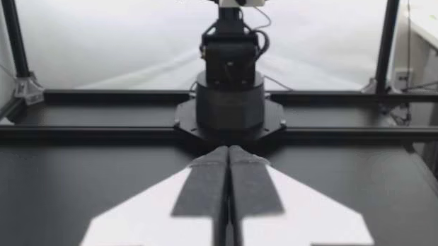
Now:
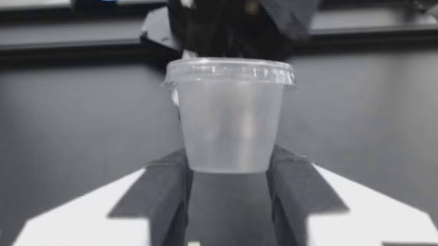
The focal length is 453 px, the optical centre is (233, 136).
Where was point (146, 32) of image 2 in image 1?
[178, 123]
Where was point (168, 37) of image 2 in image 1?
[196, 128]
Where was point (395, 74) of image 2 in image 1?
[361, 166]
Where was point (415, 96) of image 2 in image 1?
[373, 184]
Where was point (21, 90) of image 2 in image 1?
[86, 163]
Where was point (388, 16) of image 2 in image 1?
[359, 116]
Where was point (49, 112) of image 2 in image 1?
[112, 183]
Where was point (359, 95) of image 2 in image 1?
[335, 181]
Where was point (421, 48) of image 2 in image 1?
[381, 145]
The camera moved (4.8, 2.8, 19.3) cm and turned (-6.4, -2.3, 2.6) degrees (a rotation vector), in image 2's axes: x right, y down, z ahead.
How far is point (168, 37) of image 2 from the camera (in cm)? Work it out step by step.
Same point in image 1: (196, 128)
Lens distortion: small
Without the rotation = (196, 128) rotated by (6.4, 2.3, -2.6) degrees = (213, 78)
Shift in x = 213 − 168 = 45 px
Pixels from centre = 213 − 233 = -20 px
Depth = (focal length × move right − pixels from centre × move ahead) ÷ shift = (453 × 4.8 − (-20) × 19.3) ÷ 45 = (2174.4 − (-386)) ÷ 45 = 2560.4 ÷ 45 = 56.9 cm
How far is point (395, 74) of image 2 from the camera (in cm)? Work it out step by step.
Same point in image 1: (361, 166)
Lens distortion: small
Without the rotation = (361, 166) rotated by (6.4, 2.3, -2.6) degrees = (381, 109)
Shift in y = 109 − 74 = 35 px
Pixels from centre = 109 − 136 = -27 px
Depth = (focal length × move down − pixels from centre × move ahead) ÷ shift = (453 × 2.8 − (-27) × 19.3) ÷ 35 = (1268.4 − (-521.1)) ÷ 35 = 1789.5 ÷ 35 = 51.1 cm
